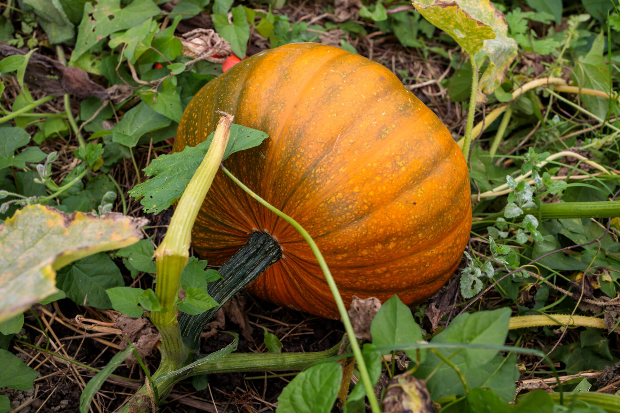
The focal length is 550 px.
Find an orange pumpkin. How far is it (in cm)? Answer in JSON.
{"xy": [333, 177], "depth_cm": 53.1}
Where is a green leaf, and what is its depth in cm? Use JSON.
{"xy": [185, 169], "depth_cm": 52.0}
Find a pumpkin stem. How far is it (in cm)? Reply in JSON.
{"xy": [233, 281], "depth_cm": 57.7}
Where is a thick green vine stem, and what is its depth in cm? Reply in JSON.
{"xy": [184, 224], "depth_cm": 43.9}
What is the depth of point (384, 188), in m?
0.529
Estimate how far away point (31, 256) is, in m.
0.410
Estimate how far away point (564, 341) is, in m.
0.672
